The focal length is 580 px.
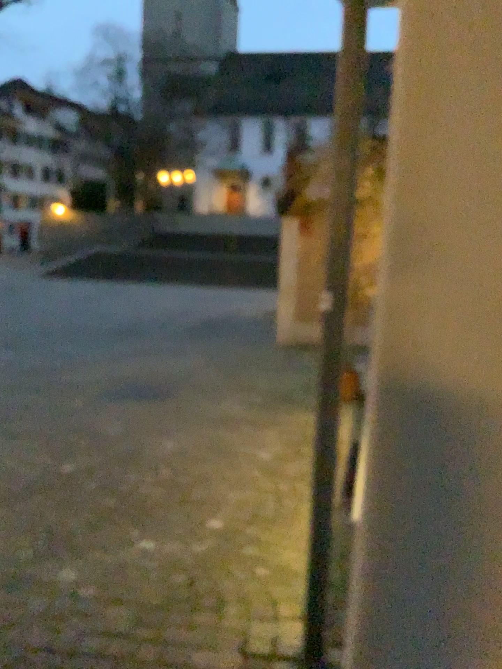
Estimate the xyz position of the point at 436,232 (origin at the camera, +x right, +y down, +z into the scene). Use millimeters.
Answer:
(222, -112, 683)

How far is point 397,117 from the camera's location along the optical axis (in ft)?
2.30

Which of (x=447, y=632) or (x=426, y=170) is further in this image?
(x=447, y=632)

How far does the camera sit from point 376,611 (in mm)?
766

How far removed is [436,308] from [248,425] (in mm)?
4138

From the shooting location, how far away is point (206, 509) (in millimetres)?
3184

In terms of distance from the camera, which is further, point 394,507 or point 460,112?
point 394,507

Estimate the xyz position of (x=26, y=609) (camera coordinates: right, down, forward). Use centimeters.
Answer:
(-91, 114, 233)

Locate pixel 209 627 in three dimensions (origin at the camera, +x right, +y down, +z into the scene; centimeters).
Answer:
(-15, 112, 215)

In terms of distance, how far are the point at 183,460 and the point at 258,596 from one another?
5.75 ft

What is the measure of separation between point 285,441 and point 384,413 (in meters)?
3.63

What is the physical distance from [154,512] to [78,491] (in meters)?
0.59

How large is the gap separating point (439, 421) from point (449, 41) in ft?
1.45

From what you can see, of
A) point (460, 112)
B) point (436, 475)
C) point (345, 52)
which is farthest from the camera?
point (345, 52)

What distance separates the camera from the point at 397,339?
0.73m

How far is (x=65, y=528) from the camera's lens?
3.00m

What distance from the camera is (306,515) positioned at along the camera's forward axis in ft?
10.0

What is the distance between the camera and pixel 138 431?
4.68 m

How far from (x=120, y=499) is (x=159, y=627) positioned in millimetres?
1257

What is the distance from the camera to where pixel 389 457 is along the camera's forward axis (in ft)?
2.48

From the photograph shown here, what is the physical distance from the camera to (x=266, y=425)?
15.5 feet

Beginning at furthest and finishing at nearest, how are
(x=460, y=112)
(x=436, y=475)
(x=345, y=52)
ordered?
(x=345, y=52) → (x=436, y=475) → (x=460, y=112)
